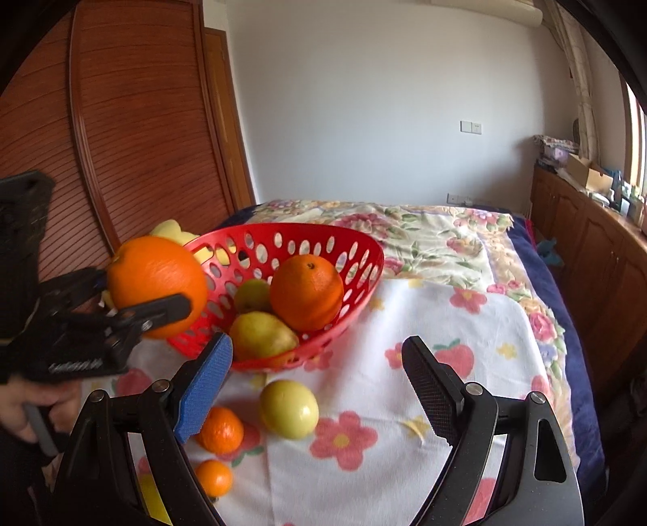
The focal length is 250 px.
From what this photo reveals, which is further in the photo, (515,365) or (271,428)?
(515,365)

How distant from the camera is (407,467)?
0.473 ft

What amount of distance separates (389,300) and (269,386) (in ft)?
0.60

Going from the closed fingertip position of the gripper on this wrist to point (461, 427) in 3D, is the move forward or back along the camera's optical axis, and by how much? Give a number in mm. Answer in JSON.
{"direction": "back", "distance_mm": 73}

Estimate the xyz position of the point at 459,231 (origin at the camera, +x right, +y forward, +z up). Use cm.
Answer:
(63.2, 97.4, 16.1)

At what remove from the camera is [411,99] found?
56.60 inches

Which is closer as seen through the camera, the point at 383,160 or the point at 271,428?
the point at 271,428

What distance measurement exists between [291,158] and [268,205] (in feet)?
2.96

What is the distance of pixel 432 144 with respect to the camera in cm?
158.7

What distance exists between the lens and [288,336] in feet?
0.76

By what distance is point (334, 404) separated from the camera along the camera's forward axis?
207 mm

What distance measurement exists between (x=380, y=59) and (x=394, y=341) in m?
1.97

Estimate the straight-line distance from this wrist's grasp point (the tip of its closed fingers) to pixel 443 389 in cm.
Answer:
7.2

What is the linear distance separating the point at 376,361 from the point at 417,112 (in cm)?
189.0

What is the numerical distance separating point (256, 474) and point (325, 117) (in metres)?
2.11

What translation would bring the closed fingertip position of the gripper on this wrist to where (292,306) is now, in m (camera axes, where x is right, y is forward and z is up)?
(-0.024, 0.100, 0.001)

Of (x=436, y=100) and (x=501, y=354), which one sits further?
(x=436, y=100)

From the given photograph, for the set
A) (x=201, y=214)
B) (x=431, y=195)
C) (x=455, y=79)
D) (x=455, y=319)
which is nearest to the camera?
(x=455, y=319)

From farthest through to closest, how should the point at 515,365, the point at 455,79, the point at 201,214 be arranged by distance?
the point at 455,79, the point at 201,214, the point at 515,365

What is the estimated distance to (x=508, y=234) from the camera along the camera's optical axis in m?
0.90

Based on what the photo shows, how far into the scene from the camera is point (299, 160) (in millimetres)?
2048

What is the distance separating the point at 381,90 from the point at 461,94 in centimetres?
61.9

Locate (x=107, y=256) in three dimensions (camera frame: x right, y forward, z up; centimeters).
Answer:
(-78.1, 68.6, 4.1)

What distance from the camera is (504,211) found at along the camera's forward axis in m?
1.53

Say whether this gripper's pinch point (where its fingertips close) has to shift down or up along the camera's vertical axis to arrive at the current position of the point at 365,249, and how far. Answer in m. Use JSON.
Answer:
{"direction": "up", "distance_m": 0.056}

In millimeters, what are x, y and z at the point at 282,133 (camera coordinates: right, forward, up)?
(-299, 1944, 1171)

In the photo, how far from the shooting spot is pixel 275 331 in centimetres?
22.9
